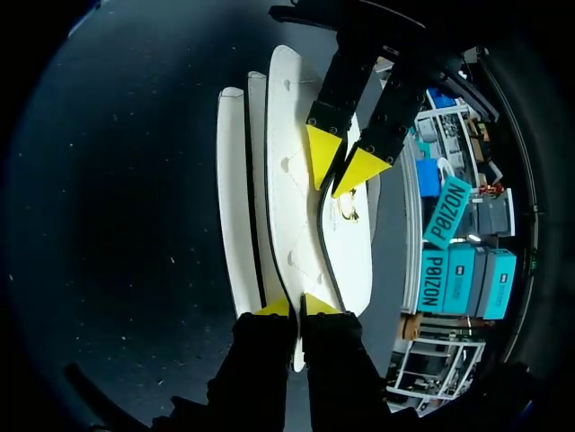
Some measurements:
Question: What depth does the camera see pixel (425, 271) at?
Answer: From the viewpoint of this photo, pixel (425, 271) is 80.8 cm away.

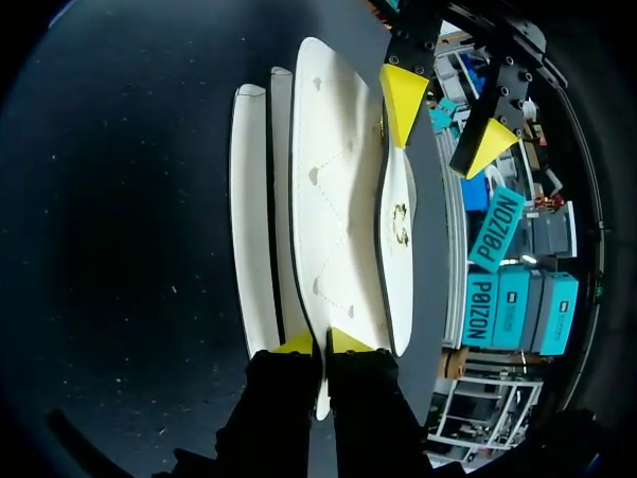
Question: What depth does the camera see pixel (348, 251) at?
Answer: From the viewpoint of this photo, pixel (348, 251) is 11.8 cm away.

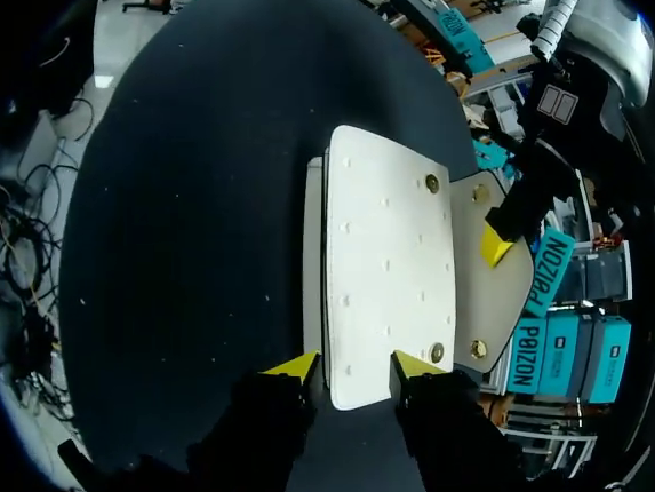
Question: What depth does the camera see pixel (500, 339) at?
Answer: From the viewpoint of this photo, pixel (500, 339) is 15.5 cm away.

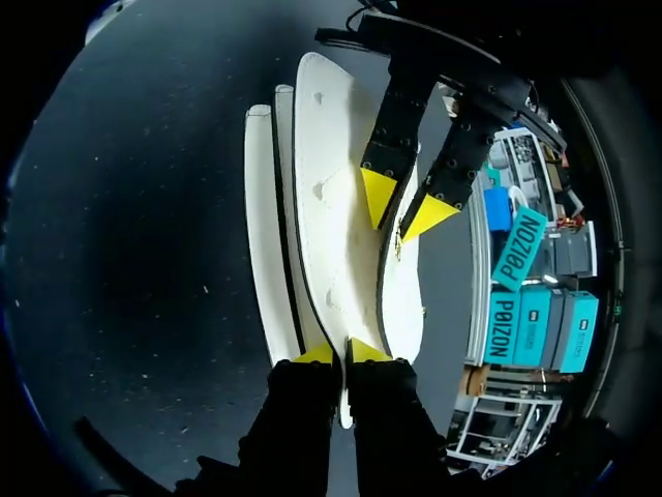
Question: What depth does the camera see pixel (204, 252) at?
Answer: From the viewpoint of this photo, pixel (204, 252) is 9.5 cm away.

